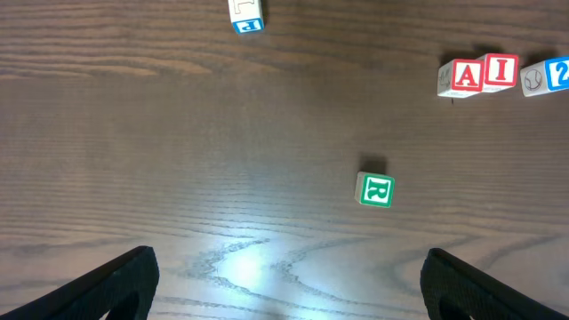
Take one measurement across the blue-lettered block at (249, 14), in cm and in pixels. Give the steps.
Physical size ≈ 3.1 cm
Opposite edges: (230, 17), (262, 13)
Apparent size = √((262 - 230)² + (17 - 13)²) = 32 px
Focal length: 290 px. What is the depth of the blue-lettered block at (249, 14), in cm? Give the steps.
Distance = focal length · physical size / apparent size = 290 · 3.1 / 32 = 28.1 cm
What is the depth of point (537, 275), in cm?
30.4
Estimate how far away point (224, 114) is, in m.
0.315
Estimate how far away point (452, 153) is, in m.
0.304
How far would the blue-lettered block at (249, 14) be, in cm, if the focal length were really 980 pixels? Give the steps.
Distance = focal length · physical size / apparent size = 980 · 3.1 / 32 = 94.9 cm
